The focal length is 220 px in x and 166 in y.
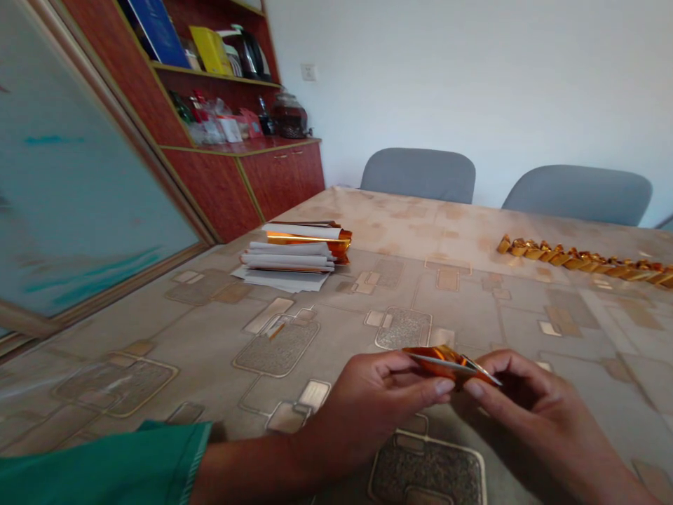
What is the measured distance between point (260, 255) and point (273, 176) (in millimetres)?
1185

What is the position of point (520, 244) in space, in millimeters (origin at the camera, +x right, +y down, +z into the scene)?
(383, -21, 385)

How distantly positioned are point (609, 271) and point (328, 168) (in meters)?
2.009

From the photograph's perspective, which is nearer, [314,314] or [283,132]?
[314,314]

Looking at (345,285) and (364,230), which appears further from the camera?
(364,230)

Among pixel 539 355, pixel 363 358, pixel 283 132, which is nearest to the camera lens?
pixel 363 358

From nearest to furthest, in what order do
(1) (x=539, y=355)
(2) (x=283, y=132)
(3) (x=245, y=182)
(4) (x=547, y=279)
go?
1. (1) (x=539, y=355)
2. (4) (x=547, y=279)
3. (3) (x=245, y=182)
4. (2) (x=283, y=132)

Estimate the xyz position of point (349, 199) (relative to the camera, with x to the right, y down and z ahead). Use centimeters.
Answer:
(4.2, -20.9, 66.8)

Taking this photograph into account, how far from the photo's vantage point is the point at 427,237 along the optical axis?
18.57 inches

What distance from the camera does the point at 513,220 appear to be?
1.712 feet

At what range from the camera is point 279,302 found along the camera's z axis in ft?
1.127

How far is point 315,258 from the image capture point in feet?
1.155

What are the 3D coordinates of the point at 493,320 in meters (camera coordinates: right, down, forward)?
(0.219, 0.128, 0.270)

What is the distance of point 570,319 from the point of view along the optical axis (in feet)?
0.829

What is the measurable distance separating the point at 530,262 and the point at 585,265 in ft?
0.319

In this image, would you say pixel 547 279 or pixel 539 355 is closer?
pixel 539 355

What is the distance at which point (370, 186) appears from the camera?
79.4cm

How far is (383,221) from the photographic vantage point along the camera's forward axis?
0.546m

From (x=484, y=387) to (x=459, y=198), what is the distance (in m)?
0.758

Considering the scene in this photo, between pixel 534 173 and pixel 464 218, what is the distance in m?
0.315

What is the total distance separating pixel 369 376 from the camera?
0.554 ft

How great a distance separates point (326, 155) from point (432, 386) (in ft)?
7.008

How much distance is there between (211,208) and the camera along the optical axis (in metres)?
1.495
